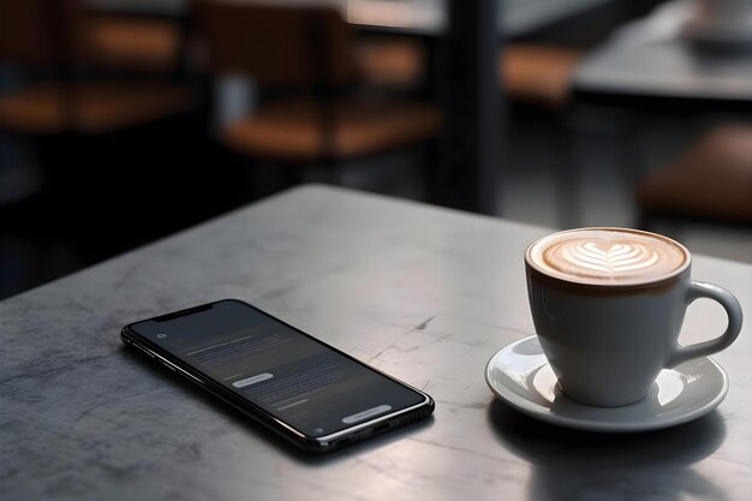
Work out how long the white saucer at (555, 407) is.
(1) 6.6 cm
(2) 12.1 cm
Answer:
(2)
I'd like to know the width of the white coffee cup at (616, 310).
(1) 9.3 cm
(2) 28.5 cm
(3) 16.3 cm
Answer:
(1)
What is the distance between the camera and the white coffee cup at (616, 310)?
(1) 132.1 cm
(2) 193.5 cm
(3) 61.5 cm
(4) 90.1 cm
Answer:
(4)
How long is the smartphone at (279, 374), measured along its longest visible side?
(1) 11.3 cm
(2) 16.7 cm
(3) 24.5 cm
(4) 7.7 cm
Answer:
(2)
